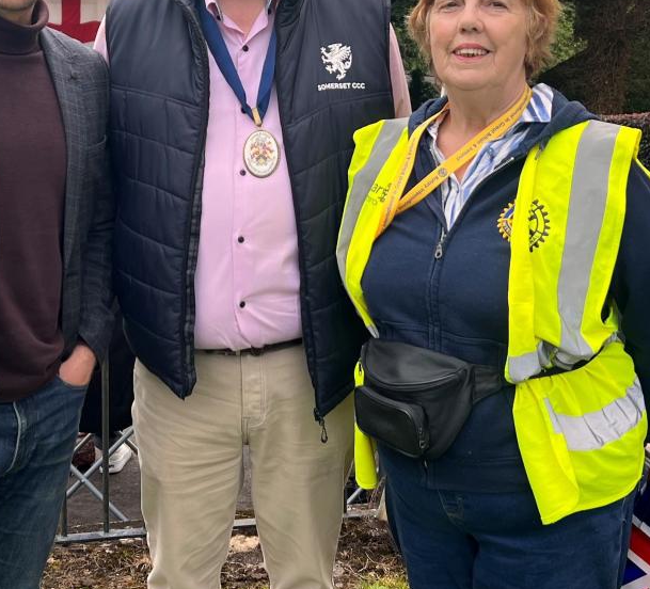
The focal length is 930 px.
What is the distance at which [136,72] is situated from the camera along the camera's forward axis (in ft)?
7.59

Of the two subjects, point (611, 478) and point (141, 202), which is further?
point (141, 202)

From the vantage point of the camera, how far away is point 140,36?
7.69ft

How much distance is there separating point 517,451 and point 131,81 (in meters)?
1.28

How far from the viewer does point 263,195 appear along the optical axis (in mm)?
2287

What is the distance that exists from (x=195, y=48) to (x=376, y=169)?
569 millimetres

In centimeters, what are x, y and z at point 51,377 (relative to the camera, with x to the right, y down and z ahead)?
(-63, 19, 210)

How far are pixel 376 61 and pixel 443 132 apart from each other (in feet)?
1.53

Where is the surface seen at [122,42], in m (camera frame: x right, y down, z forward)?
(-0.53, -0.66, 2.36)

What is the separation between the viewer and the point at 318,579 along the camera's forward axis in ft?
8.39

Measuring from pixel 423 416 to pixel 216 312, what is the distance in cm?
67

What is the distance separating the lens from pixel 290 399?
244 centimetres

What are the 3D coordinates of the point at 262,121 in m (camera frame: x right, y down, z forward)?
(-0.16, -0.44, 2.31)

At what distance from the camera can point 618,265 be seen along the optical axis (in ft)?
6.21

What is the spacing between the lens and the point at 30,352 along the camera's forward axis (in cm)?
200

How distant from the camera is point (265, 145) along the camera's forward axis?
2297mm

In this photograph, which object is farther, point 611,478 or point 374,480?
point 374,480

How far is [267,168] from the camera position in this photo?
7.51 ft

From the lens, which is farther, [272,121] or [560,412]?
[272,121]

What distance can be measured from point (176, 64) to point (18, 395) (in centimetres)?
90

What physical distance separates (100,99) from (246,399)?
851mm
